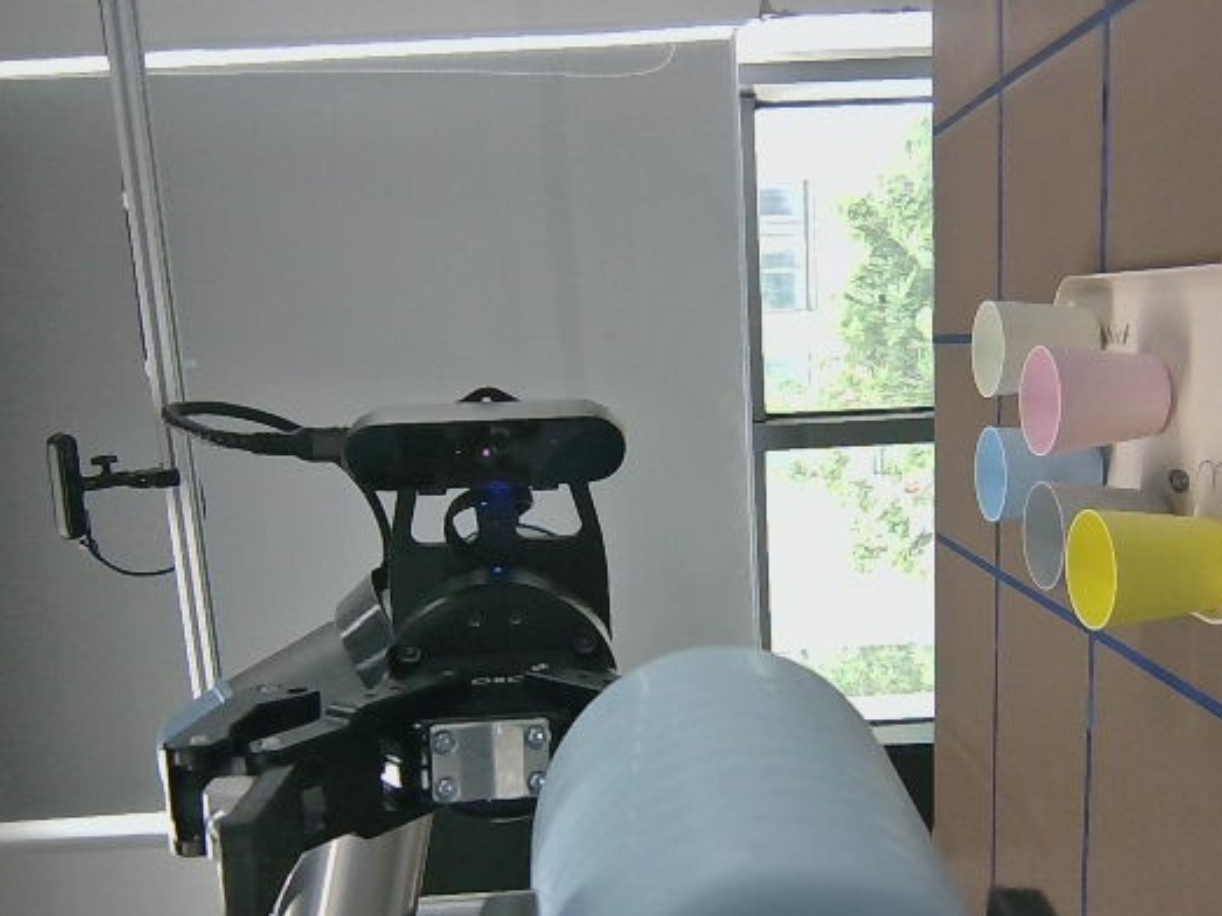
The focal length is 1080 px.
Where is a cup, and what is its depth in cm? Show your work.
Position in the image: (1136, 564)
Edges: (1151, 515), (1151, 620)
Apparent size = 620 - 515 = 105 px
Actual size ≈ 6.5 cm
Depth = focal length · actual size / apparent size = 1080 · 6.5 / 105 = 66.9 cm
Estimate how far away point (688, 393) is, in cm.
239.8
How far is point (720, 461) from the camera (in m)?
2.440
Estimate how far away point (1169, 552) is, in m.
0.654
